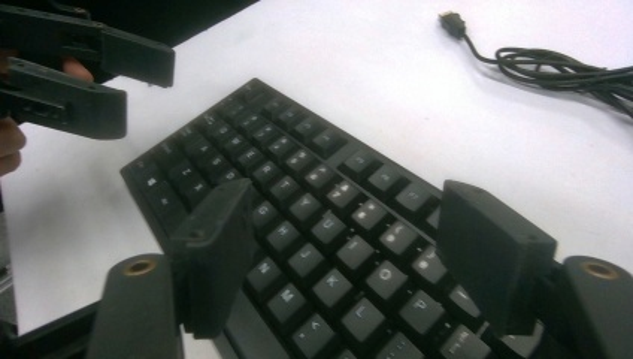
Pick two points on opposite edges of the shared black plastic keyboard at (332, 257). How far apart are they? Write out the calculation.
Physical size ≈ 12.0 cm
Edges: (226, 331), (434, 188)
Size in the image = √((434 − 226)² + (331 − 188)²) = 252 px
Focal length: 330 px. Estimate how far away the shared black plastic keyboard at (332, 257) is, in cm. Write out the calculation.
Depth = focal length × physical size ÷ size in the image = 330 × 12.0 ÷ 252 = 15.7 cm
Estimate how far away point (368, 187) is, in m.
0.174
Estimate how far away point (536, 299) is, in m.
0.067
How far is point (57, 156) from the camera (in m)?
0.287
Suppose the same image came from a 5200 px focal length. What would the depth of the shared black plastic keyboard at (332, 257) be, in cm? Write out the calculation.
Depth = focal length × physical size ÷ size in the image = 5200 × 12.0 ÷ 252 = 247.6 cm
